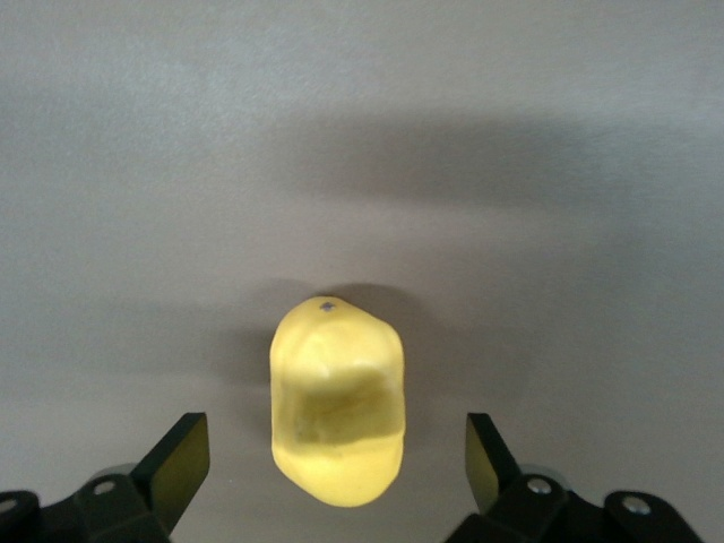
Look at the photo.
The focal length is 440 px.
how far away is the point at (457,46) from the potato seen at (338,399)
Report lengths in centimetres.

Approximately 14 centimetres.

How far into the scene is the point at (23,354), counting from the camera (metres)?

0.21 metres.

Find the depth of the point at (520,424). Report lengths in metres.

It's roughly 0.21 metres from the lens.

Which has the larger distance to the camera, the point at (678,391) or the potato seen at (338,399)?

It's the point at (678,391).

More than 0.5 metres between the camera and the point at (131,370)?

no

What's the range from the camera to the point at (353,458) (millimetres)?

159 millimetres or so.

